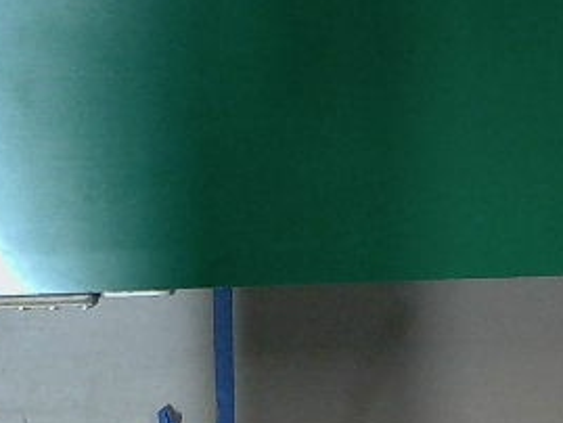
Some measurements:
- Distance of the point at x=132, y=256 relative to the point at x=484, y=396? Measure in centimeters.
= 22.0
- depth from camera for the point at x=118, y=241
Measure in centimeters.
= 42.0
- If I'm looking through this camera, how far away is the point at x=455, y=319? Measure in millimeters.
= 523
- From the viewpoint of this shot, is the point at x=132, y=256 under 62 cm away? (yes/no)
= yes
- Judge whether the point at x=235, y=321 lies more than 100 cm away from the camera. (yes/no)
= no
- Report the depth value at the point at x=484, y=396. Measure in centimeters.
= 53.5
